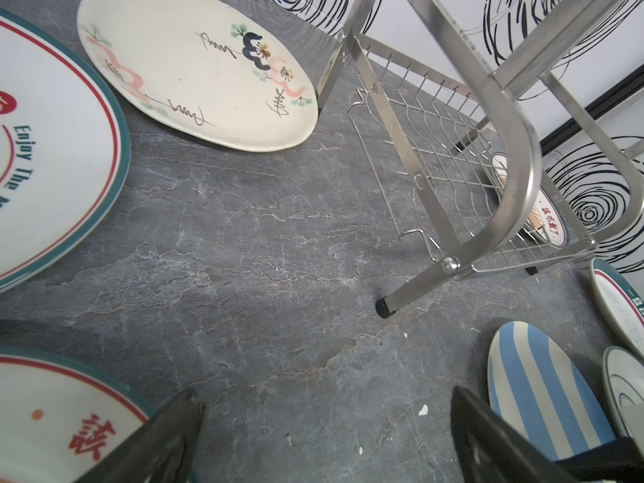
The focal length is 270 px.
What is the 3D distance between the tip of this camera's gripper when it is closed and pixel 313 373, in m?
0.094

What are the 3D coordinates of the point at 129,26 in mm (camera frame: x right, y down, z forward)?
(-161, -169, 232)

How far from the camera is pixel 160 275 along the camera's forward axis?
16.7cm

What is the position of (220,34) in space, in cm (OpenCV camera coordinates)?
(-10.7, -20.5, 29.2)

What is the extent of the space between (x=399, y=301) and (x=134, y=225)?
19.2 cm

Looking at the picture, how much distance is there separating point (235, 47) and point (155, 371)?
0.300 metres

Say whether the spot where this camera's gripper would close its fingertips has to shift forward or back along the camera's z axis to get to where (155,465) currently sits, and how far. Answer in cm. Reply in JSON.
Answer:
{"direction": "back", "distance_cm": 2.3}

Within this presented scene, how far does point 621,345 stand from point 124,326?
67.6 cm

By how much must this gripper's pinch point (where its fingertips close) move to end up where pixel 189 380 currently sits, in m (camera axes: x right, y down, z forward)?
(-0.074, 0.019, 0.056)

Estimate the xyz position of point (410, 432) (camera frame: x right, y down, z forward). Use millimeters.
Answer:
(65, 130, 194)

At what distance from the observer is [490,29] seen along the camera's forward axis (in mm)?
516

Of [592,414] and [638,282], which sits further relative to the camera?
[638,282]

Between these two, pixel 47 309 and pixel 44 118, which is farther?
pixel 44 118

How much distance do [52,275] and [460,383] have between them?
299 mm

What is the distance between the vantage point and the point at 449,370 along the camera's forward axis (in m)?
0.238

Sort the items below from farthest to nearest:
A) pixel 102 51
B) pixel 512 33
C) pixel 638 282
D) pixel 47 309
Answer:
pixel 638 282 > pixel 512 33 > pixel 102 51 > pixel 47 309

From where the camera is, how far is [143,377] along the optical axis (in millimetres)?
141

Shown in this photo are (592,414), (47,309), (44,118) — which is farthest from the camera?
(592,414)

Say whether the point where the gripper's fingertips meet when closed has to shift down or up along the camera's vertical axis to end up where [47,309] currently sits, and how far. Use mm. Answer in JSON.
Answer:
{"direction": "up", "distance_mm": 20}

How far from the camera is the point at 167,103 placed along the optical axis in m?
0.218

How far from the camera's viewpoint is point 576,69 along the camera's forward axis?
0.599m

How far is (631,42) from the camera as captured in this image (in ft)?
1.845

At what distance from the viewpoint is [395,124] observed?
0.731ft

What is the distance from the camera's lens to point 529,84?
5.54 inches

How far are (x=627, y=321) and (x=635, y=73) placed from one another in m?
0.538

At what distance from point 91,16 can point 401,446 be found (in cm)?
37.2
